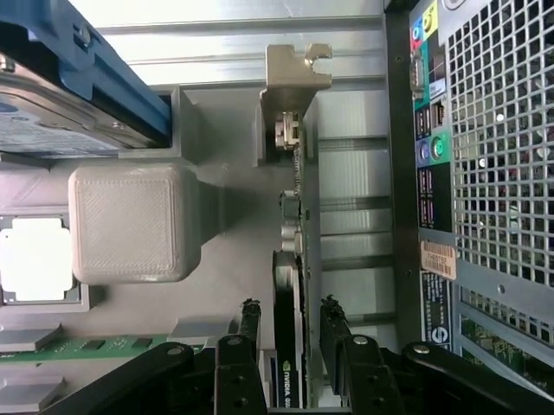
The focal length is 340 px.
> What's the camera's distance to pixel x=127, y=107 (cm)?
13.0 centimeters
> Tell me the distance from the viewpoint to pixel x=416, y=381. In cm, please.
9.3 centimeters
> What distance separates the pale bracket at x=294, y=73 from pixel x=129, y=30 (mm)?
177 millimeters
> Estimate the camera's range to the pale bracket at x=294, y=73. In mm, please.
99 millimeters
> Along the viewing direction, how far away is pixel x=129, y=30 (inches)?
8.7 inches
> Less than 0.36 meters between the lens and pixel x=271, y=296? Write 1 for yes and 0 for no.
1
